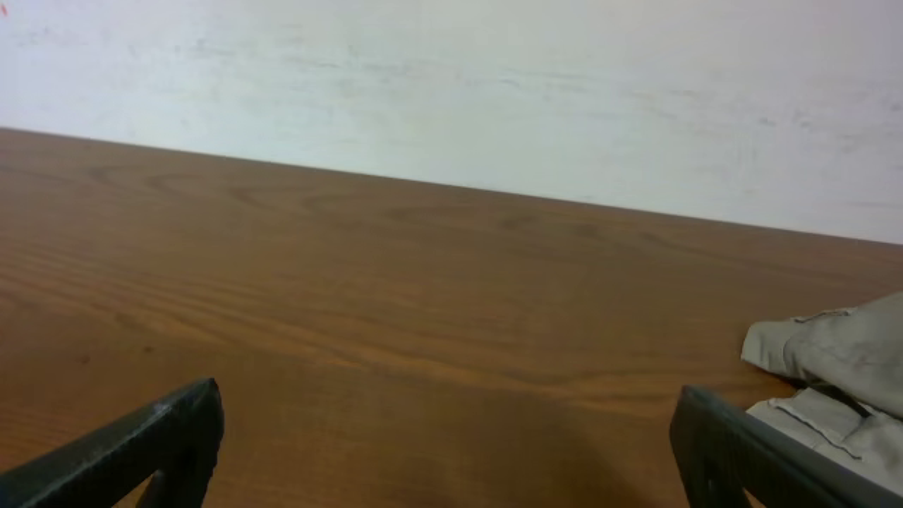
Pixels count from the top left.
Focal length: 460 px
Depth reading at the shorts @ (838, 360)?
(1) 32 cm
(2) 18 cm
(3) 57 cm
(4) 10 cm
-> 1
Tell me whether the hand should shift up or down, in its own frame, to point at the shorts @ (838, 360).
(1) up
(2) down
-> 2
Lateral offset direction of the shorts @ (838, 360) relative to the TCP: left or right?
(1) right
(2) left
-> 1
